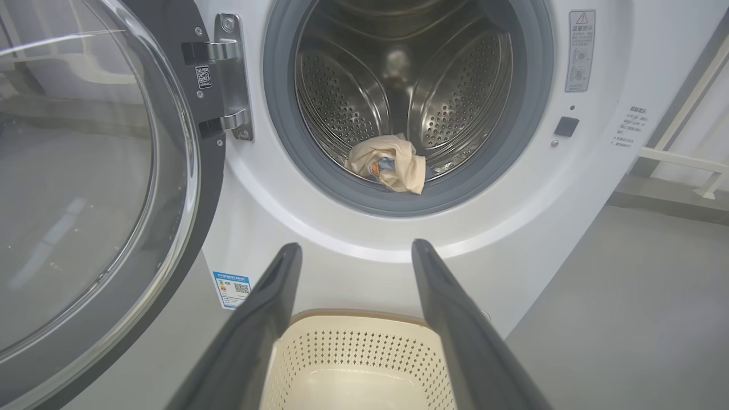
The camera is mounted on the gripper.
| the spot at (605, 245) depth (from camera) | 34.5 inches. |
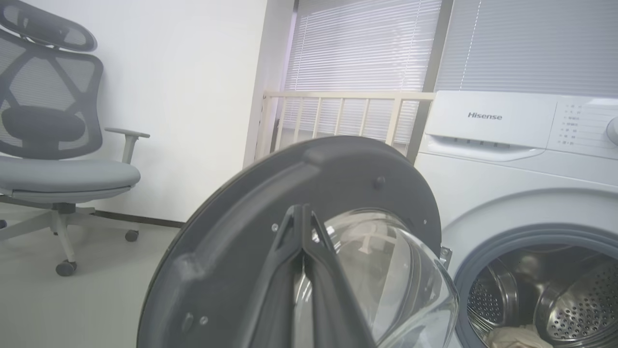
| the spot at (566, 178) depth (from camera) | 13.1 inches. |
